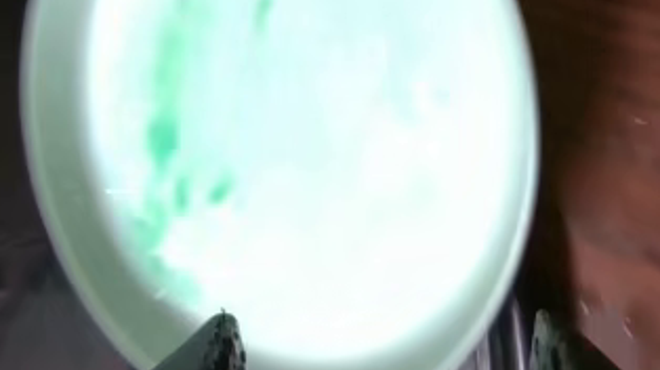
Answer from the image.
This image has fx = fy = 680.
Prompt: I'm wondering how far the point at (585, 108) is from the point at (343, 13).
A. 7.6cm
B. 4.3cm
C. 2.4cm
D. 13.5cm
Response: A

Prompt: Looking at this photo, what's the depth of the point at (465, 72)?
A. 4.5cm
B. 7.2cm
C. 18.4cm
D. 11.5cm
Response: C

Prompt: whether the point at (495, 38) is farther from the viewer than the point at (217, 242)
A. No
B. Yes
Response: A

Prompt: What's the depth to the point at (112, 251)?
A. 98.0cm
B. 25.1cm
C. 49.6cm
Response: B

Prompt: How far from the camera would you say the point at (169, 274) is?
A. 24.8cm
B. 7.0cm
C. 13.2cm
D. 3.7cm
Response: A

